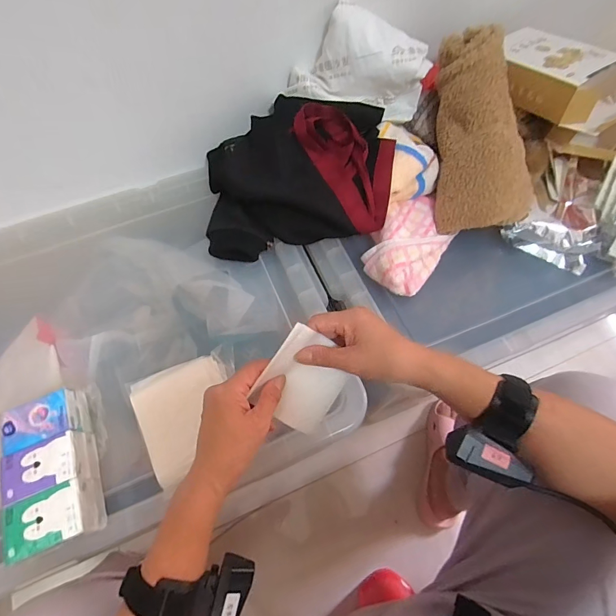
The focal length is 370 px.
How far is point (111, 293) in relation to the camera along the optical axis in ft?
1.90

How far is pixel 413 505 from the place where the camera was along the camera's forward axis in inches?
29.06

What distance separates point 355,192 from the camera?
50.0 cm

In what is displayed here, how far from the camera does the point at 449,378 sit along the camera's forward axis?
0.33 meters

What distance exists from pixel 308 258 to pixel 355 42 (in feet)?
0.97

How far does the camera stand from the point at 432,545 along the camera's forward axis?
691 millimetres

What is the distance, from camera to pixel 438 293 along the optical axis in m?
0.71

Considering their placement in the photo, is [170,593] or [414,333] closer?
[170,593]

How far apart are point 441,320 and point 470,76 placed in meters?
0.41

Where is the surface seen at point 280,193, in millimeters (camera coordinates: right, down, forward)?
(-40, -163, 526)

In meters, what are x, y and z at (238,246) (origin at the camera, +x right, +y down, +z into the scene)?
(-0.100, -0.088, 0.526)

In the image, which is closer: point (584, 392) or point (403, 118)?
point (584, 392)

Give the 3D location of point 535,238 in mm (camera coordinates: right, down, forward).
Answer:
(337, -103, 546)

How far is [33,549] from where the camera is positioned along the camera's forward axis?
0.35 m

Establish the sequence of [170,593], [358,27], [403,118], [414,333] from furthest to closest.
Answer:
1. [414,333]
2. [403,118]
3. [358,27]
4. [170,593]

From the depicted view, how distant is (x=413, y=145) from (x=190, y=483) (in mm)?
501

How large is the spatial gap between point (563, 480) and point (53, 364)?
0.60 metres

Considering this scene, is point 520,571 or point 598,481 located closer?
point 598,481

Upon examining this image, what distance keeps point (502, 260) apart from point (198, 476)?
21.39 inches

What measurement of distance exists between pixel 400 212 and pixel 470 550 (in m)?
0.44

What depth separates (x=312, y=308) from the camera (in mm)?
521

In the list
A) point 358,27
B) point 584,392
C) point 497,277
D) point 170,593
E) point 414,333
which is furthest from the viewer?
point 414,333

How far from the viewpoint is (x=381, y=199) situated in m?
0.50
